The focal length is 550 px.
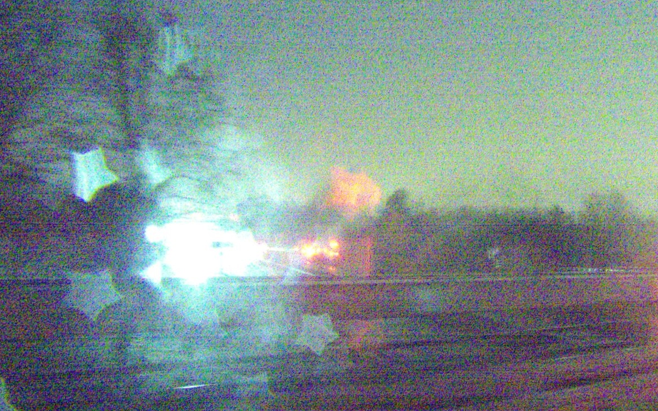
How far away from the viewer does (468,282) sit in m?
4.26

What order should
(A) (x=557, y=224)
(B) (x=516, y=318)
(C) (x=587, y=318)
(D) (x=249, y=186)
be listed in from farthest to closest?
(A) (x=557, y=224), (D) (x=249, y=186), (C) (x=587, y=318), (B) (x=516, y=318)

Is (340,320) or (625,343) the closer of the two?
(340,320)

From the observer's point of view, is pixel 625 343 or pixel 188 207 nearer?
pixel 625 343

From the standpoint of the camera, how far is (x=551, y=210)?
199 feet

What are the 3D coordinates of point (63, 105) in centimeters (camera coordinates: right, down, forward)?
(-1032, -373, 2357)

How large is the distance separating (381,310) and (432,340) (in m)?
0.36

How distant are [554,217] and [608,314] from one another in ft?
201

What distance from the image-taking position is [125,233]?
22063 mm

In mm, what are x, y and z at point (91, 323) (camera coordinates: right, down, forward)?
(-961, 471, 2362)

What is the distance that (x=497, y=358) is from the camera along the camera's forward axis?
12.2 feet

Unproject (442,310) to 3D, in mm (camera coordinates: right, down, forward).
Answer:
(647, 575, 3028)

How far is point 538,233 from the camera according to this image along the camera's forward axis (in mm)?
59980

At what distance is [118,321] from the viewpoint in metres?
2.39

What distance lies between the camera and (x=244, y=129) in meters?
24.4

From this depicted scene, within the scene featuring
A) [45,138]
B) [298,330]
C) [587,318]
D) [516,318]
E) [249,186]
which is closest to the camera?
[298,330]

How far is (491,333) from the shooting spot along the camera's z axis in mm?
3239

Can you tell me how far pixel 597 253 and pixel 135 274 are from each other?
5083 cm

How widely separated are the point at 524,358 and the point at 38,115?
72.3ft

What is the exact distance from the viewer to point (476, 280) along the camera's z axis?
4329 mm

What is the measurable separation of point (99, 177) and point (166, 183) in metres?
2.36

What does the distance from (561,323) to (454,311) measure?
3.05 feet
